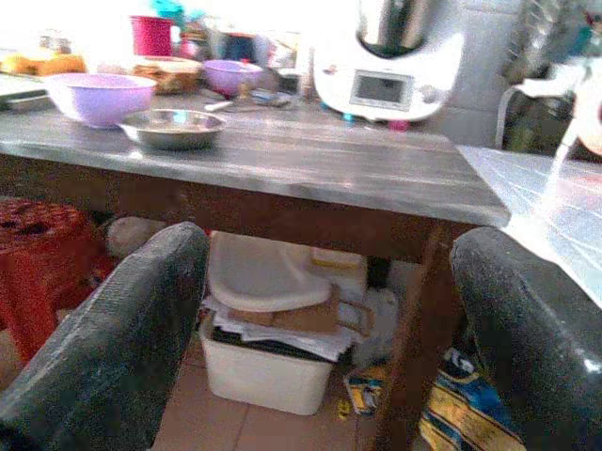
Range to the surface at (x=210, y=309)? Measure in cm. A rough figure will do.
I'd estimate 92 cm.

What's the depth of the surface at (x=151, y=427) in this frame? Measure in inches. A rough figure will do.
The depth is 3 in.

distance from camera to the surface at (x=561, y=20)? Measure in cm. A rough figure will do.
Roughly 75 cm.

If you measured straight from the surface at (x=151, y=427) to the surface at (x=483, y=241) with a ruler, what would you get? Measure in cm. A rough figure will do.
It comes to 8 cm.

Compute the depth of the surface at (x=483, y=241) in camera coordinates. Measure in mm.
Maybe 88 mm.

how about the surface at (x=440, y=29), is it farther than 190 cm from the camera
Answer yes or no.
no

